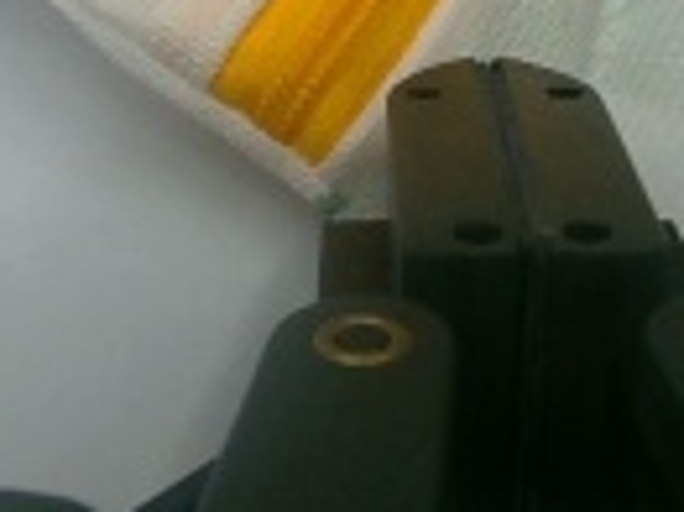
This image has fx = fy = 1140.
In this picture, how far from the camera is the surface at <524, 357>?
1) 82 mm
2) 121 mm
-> 1) 82 mm
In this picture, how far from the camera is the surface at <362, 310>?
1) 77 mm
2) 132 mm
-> 1) 77 mm
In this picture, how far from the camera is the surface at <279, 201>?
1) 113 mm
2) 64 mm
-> 1) 113 mm
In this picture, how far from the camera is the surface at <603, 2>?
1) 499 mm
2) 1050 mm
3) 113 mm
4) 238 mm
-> 3) 113 mm
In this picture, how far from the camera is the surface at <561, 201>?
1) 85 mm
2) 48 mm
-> 1) 85 mm
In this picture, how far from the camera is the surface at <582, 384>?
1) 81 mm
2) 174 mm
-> 1) 81 mm
